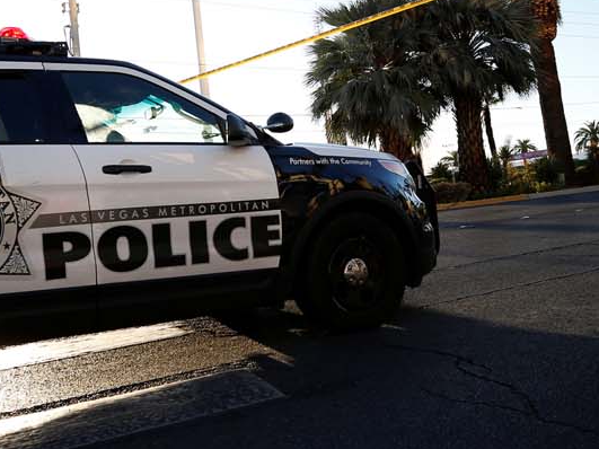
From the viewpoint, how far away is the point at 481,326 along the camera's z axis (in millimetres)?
5248

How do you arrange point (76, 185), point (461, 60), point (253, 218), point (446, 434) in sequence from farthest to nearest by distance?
point (461, 60), point (253, 218), point (76, 185), point (446, 434)

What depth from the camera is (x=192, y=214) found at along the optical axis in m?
4.38

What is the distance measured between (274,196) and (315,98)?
886 inches

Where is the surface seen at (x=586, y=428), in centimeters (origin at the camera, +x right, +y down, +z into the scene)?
(106, 77, 329)

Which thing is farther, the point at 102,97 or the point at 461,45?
the point at 461,45

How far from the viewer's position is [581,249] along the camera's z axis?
8997 mm

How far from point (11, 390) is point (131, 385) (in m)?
0.67

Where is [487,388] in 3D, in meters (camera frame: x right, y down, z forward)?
(0.83, 0.74, 3.84)

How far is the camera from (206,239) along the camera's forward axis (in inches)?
175

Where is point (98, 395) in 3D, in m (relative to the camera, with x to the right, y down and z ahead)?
(-1.04, 0.87, 3.93)

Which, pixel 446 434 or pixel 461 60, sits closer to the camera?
pixel 446 434

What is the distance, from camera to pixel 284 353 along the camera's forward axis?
4.64 m

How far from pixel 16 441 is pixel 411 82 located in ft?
75.8

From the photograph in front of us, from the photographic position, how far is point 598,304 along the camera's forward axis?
19.1 feet

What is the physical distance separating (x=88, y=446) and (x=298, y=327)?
94.4 inches

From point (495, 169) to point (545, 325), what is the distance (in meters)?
28.2

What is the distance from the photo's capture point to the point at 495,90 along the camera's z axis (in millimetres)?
26268

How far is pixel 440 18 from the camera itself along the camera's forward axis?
84.6ft

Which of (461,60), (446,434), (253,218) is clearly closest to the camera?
(446,434)

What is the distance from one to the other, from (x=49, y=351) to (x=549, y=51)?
2855 cm

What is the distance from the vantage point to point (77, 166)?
398 centimetres

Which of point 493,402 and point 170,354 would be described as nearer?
point 493,402
